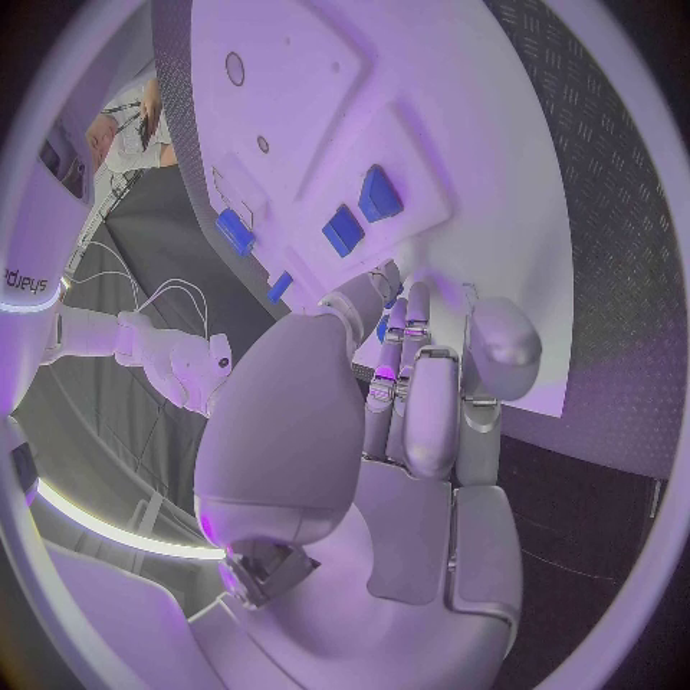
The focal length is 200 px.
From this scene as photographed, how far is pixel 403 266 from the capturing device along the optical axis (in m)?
0.13

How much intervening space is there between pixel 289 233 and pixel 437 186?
164mm

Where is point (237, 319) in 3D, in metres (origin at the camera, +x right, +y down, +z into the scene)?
(-0.619, -0.120, 0.987)

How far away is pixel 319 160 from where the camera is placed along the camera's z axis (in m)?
0.10

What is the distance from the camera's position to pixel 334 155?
95 mm

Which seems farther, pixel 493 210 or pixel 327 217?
pixel 327 217

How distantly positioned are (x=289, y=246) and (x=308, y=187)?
9.5 centimetres

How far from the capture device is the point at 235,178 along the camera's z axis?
0.506 ft

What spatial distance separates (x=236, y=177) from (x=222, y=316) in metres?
0.99

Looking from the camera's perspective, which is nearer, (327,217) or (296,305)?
(327,217)

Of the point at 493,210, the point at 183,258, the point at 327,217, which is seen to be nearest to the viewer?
the point at 493,210

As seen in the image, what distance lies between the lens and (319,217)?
144 mm

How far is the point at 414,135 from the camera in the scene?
6.5 centimetres

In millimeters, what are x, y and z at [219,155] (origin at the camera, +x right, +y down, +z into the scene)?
(-154, -182, 159)

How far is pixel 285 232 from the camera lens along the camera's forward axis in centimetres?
19.6

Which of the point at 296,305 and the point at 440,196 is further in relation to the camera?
the point at 296,305

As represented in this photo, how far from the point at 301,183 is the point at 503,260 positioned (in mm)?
140

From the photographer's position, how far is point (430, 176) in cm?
7.3

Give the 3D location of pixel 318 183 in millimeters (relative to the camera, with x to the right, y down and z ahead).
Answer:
(-21, -92, 119)

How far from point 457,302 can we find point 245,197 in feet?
0.70

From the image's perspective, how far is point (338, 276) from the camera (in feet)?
0.63

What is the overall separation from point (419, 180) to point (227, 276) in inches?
47.41

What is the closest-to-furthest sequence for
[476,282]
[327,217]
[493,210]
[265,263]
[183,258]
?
[493,210], [476,282], [327,217], [265,263], [183,258]
